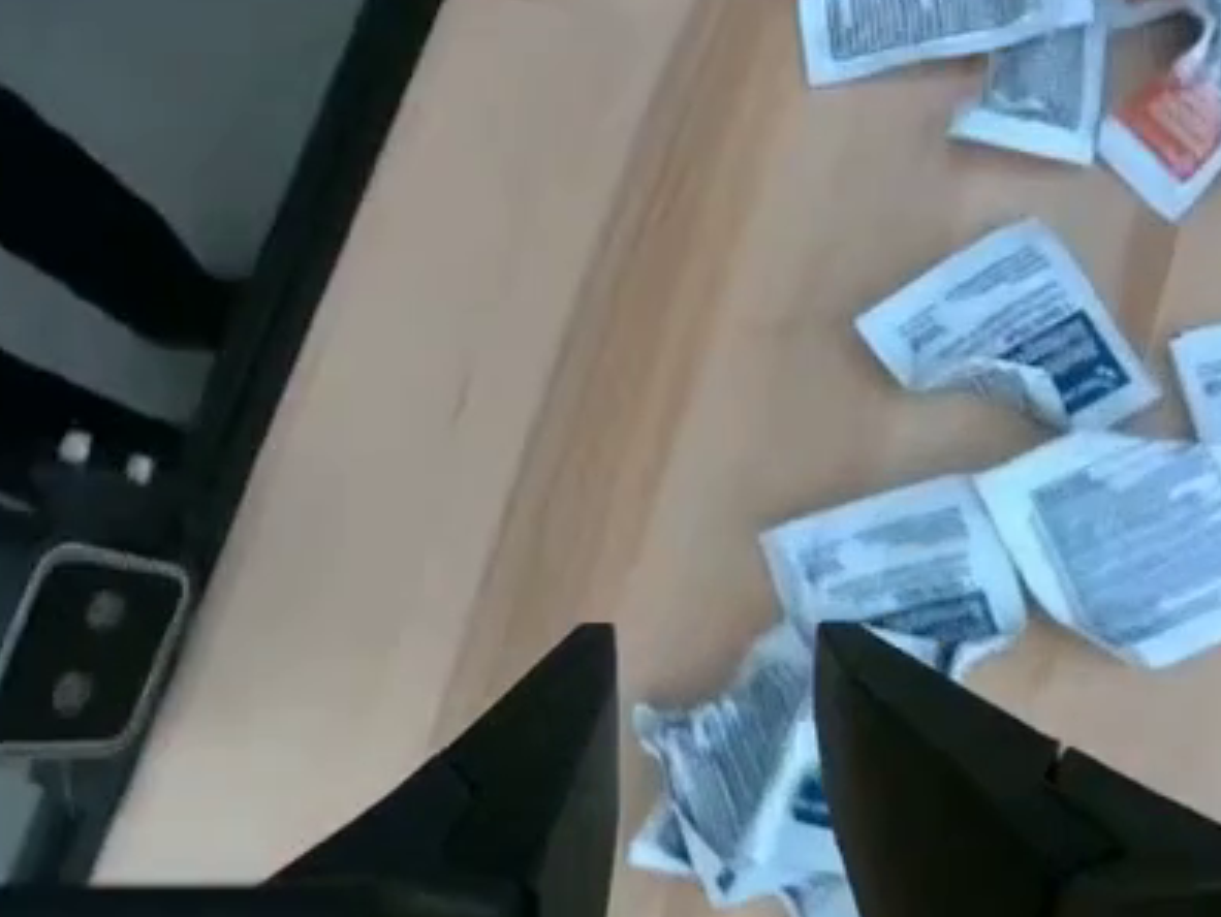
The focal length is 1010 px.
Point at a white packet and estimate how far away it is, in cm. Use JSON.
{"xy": [1138, 531], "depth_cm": 20.3}
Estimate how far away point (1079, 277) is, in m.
0.217
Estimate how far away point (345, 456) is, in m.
0.241
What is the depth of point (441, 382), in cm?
24.0
